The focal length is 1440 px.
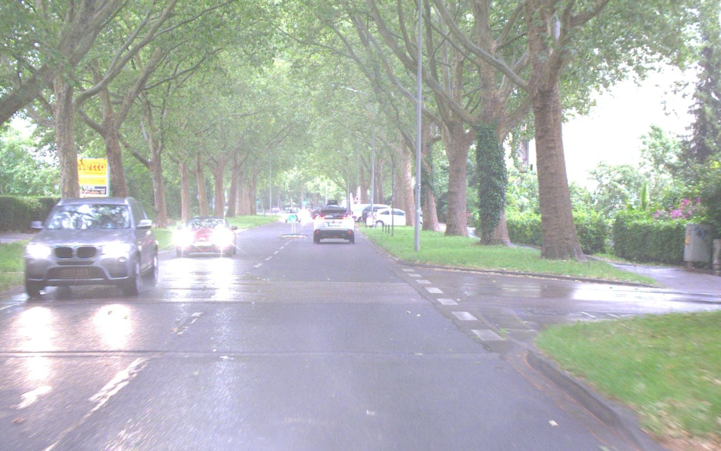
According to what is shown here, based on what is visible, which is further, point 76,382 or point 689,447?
point 76,382

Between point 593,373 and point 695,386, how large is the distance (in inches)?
53.9

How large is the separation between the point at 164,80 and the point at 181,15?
14.2 metres

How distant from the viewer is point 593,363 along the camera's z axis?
12.1 metres

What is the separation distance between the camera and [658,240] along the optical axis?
46.9 meters

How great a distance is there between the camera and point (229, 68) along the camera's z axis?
74.3 m

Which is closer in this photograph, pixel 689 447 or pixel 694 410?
pixel 689 447

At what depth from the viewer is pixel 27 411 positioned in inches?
413

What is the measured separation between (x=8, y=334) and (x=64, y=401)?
6029mm

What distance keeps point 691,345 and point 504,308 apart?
6960 mm

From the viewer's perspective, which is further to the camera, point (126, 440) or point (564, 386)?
point (564, 386)

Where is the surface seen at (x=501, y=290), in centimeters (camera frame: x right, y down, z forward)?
(239, 110, 2434)

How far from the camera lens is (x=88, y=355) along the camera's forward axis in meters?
14.2

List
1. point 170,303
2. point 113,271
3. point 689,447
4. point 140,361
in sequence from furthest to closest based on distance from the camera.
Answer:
point 113,271, point 170,303, point 140,361, point 689,447

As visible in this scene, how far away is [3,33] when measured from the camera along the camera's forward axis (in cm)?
4364

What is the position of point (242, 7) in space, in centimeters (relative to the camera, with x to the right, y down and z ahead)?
(-578, -1063, 7055)

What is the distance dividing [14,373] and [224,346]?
2.86 metres

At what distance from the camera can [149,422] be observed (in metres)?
10.0

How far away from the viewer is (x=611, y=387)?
1085 cm

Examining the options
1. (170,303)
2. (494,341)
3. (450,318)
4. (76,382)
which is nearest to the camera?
(76,382)

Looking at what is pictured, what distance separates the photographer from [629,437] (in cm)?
957

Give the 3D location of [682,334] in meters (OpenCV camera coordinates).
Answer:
(3.57, 1.20, 15.89)

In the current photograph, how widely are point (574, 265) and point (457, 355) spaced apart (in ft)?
66.7
